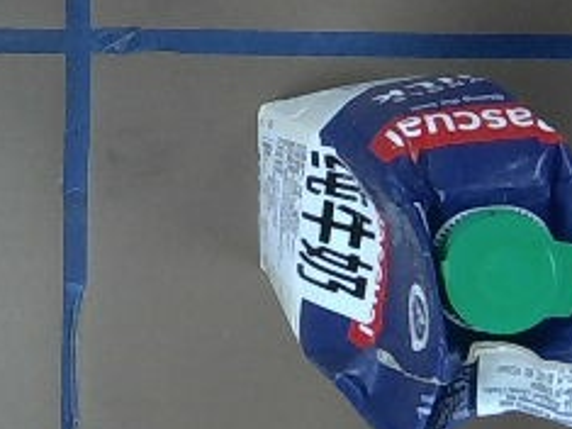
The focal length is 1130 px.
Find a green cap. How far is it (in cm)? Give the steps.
Position in the image: (512, 279)
Edges: (512, 208), (512, 332)
Size in pixels = 332 - 208 = 124 px
True size ~ 3.1 cm
Distance from the camera = focal length * true size / size in pixels = 1130 * 3.1 / 124 = 28.2 cm
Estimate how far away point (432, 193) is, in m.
0.29
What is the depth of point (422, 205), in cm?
28.8
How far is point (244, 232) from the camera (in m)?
0.47
